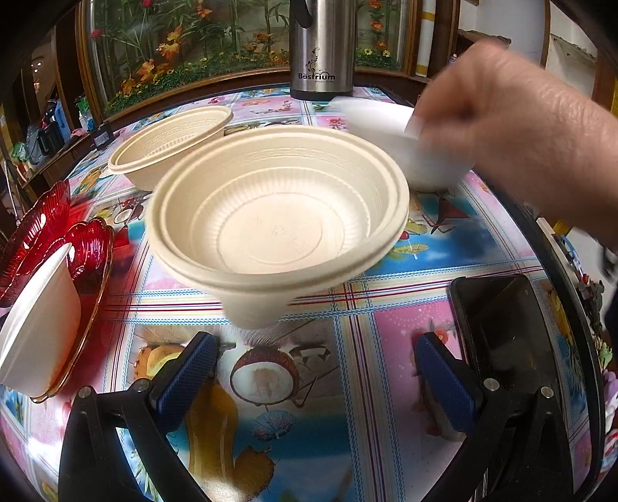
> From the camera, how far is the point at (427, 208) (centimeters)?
about 17.7 centimeters
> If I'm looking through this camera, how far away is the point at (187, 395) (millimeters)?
about 72 millimeters
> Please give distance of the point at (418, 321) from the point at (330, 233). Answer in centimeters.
about 7.8 centimeters
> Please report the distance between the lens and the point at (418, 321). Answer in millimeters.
about 121 millimeters
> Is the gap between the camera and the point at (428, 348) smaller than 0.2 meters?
yep
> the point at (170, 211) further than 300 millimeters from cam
nope
